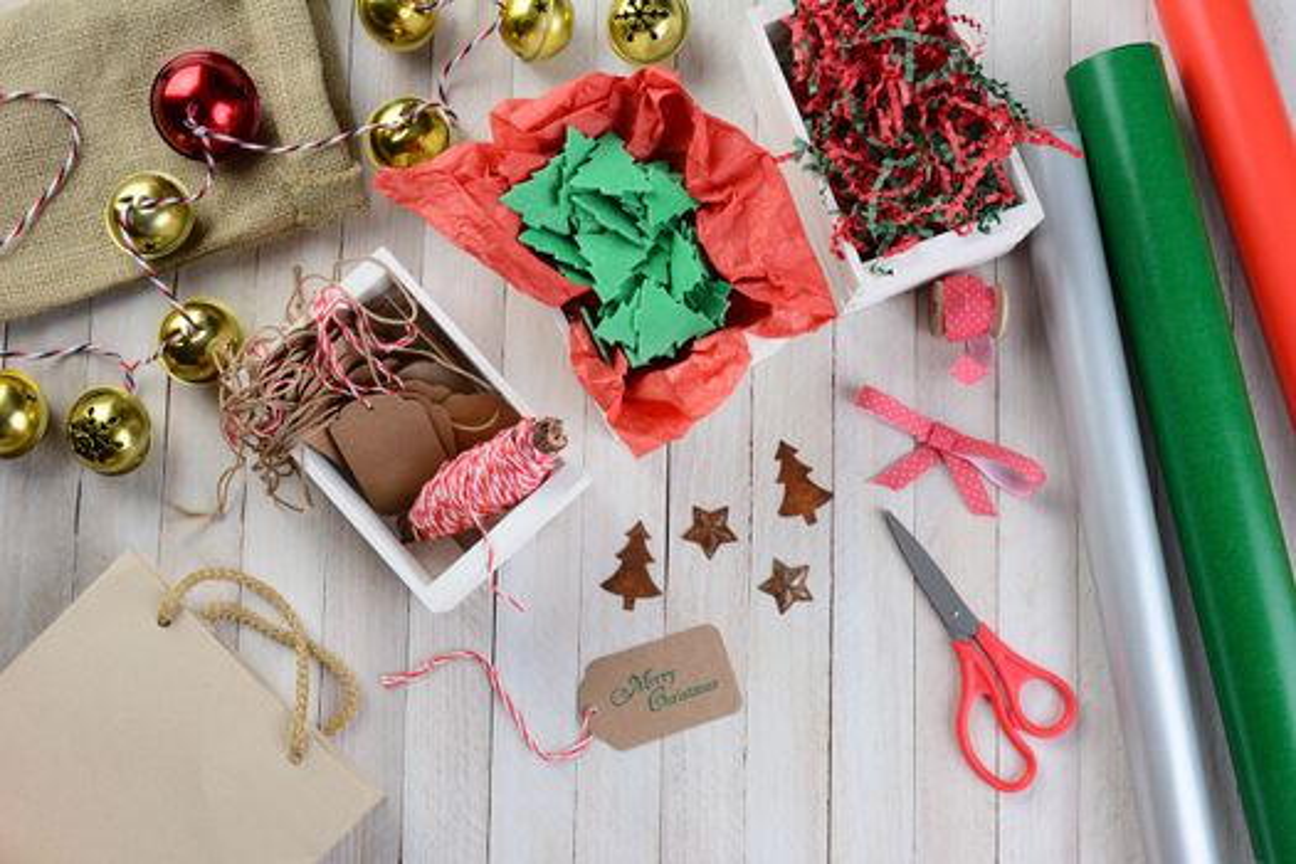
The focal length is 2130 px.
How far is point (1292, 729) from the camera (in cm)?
120.3
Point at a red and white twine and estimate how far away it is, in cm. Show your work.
Location: (502, 699)
Endpoints: (386, 675), (588, 746)
Size in the image = √((588 − 386)² + (746 − 675)²) = 214 px
Actual size ≈ 12.8 cm
Depth = focal length × actual size / size in the image = 2130 × 12.8 / 214 = 127.4 cm
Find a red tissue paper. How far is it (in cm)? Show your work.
Location: (722, 223)
Endpoints: (460, 144), (805, 332)
Size in the image = √((805 − 460)² + (332 − 144)²) = 393 px
Actual size ≈ 21.7 cm
Depth = focal length × actual size / size in the image = 2130 × 21.7 / 393 = 117.6 cm
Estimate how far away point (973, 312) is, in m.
1.249
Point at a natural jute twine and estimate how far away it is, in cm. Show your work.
Location: (277, 635)
Endpoints: (196, 571), (351, 719)
Size in the image = √((351 − 196)² + (719 − 571)²) = 214 px
Actual size ≈ 12.5 cm
Depth = focal length × actual size / size in the image = 2130 × 12.5 / 214 = 124.4 cm
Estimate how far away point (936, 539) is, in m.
1.286
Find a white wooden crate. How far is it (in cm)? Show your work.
Location: (440, 556)
Endpoints: (386, 250), (470, 591)
Size in the image = √((470 − 386)² + (591 − 250)²) = 351 px
Actual size ≈ 19.4 cm
Depth = focal length × actual size / size in the image = 2130 × 19.4 / 351 = 117.7 cm
